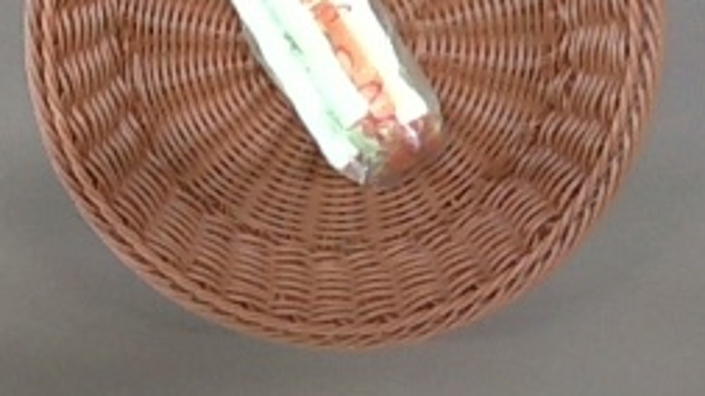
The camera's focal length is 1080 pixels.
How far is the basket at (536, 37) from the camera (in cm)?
49.4
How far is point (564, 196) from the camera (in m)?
0.520
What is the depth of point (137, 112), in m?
0.554
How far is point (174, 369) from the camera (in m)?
0.608
